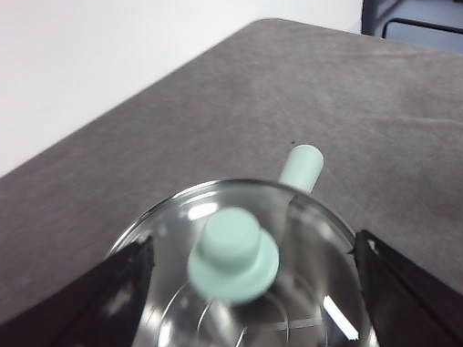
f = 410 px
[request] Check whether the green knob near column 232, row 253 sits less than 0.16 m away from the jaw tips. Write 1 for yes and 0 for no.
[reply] 1
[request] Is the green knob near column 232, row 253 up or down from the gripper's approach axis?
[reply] down
